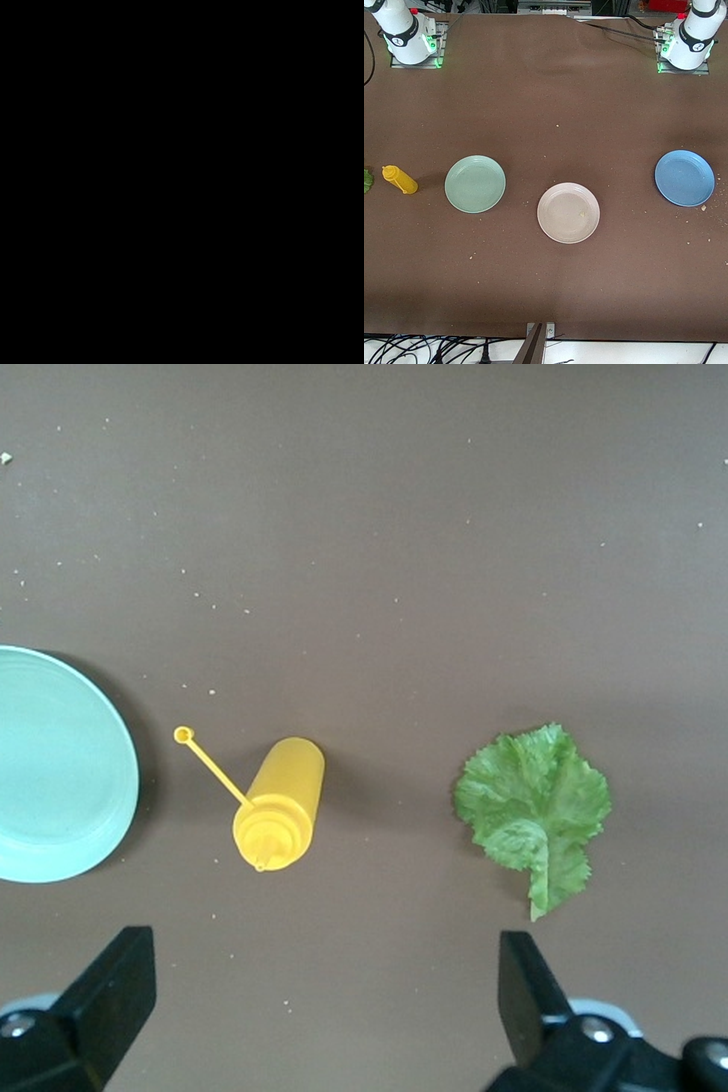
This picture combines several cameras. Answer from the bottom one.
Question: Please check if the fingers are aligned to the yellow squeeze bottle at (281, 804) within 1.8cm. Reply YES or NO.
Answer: NO

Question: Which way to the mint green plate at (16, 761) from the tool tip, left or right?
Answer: Going by the photo, left.

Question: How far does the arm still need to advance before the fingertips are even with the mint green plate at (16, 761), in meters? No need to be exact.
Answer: 0.33m forward.

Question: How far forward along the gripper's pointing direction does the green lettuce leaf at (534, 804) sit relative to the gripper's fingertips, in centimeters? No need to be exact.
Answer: The green lettuce leaf at (534, 804) is 31cm ahead.

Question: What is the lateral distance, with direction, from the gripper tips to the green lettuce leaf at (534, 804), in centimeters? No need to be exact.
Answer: Maybe 15cm right.

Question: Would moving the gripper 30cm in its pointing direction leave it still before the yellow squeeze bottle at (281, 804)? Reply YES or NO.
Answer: NO

